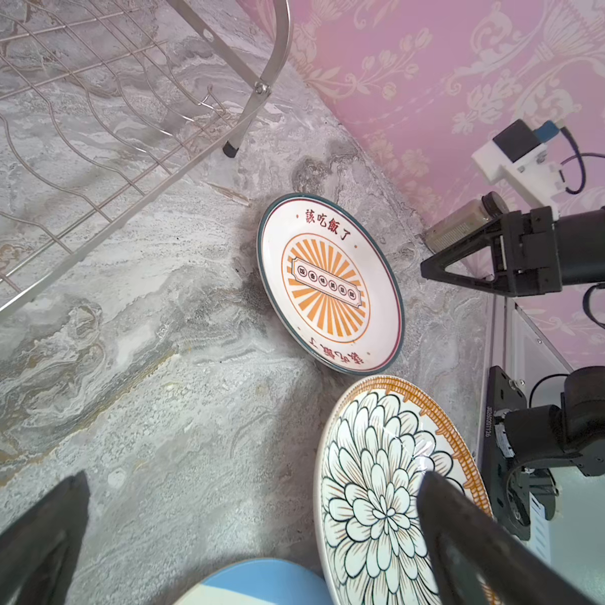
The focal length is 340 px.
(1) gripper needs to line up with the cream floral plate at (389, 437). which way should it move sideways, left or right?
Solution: right
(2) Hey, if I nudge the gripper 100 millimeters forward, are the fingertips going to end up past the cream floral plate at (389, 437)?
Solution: no
